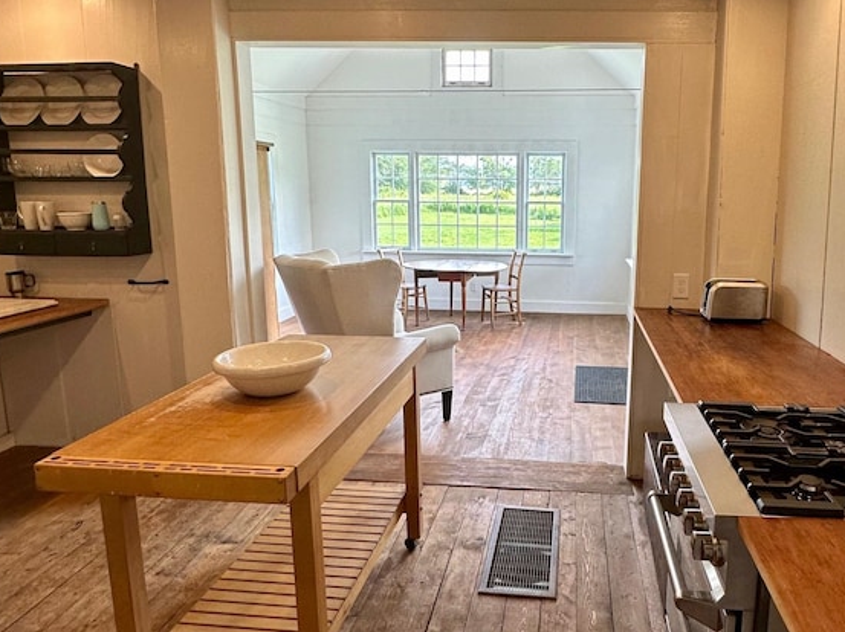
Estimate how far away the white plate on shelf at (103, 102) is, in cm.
285.9
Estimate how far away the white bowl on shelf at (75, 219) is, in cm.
287.7
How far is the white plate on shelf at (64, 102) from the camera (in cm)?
289.1
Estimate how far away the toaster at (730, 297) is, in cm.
243.8
